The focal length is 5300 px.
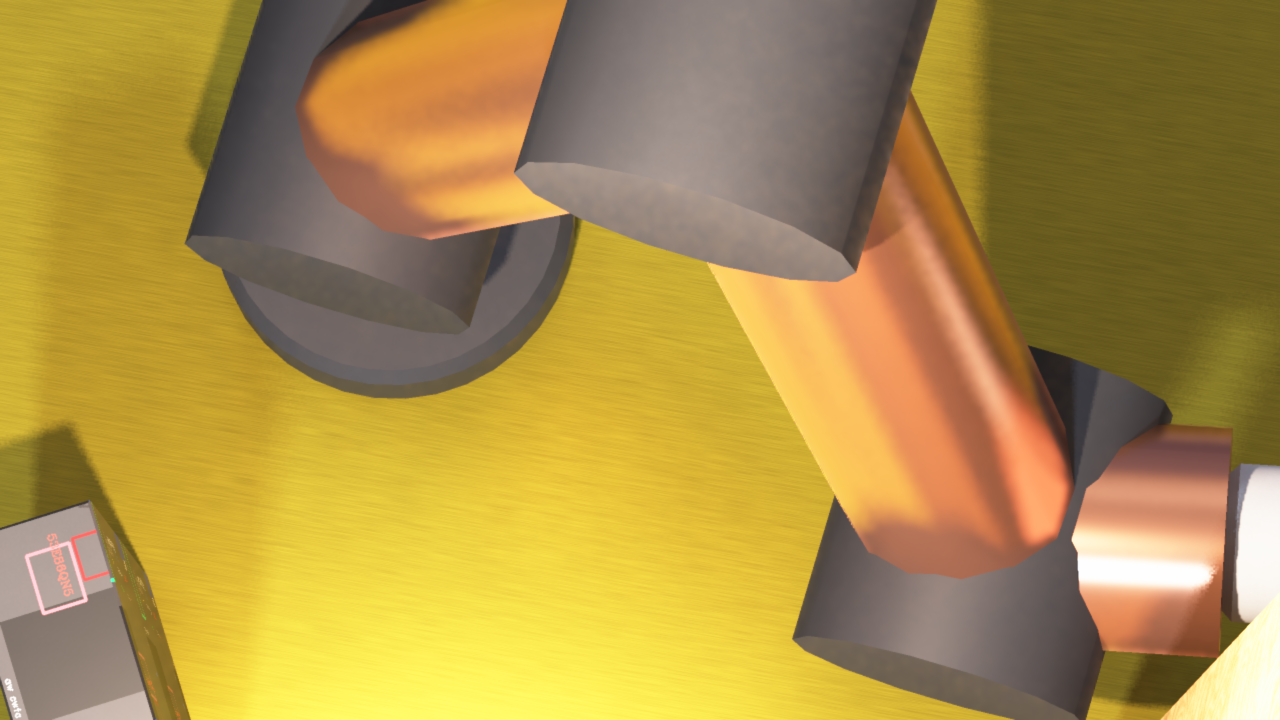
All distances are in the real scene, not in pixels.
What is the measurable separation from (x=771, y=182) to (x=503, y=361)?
43.2 centimetres

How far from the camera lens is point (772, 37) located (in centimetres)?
126.3

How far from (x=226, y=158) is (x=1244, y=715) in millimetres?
472

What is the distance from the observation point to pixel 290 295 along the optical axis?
5.228ft

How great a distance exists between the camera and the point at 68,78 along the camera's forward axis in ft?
5.600

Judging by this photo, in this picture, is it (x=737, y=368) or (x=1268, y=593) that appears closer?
(x=1268, y=593)

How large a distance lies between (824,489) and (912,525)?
221mm

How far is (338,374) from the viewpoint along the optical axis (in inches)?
65.29

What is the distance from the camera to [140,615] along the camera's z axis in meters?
1.577

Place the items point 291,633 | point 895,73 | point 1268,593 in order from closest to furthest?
point 895,73, point 1268,593, point 291,633

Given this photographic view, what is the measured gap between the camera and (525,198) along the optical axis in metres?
1.406

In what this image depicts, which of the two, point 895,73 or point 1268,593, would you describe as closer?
point 895,73

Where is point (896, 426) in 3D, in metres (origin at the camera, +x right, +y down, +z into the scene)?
(0.068, 0.018, 1.412)

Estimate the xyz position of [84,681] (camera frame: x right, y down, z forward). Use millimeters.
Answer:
(-157, 91, 1499)

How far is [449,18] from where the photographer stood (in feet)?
4.659

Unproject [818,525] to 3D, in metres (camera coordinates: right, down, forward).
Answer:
(0.057, 0.053, 1.682)

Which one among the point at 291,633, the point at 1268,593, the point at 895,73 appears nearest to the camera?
the point at 895,73

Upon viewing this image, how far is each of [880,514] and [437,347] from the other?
23.9cm

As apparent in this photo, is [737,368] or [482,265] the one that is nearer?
[482,265]

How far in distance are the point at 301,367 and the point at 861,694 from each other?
0.672 feet

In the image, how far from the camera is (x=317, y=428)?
1688 millimetres

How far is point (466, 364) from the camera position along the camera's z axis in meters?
1.658

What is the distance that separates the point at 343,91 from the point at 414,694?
0.261m
